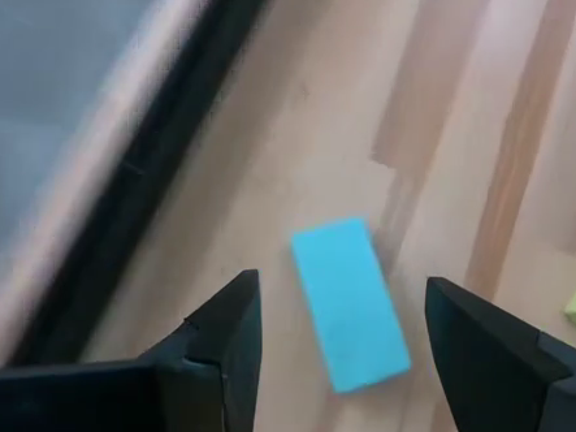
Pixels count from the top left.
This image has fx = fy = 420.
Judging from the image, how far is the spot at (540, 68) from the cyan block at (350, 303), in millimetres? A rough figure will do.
Roughly 151 millimeters

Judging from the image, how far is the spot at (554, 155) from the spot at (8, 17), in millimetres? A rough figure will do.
Roughly 257 millimeters

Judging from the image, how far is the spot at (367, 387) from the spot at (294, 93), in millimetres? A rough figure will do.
Roughly 130 millimeters

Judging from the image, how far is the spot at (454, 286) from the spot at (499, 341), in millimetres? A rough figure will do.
Roughly 27 millimeters

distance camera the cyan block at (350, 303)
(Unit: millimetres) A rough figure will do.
Roughly 157 millimeters

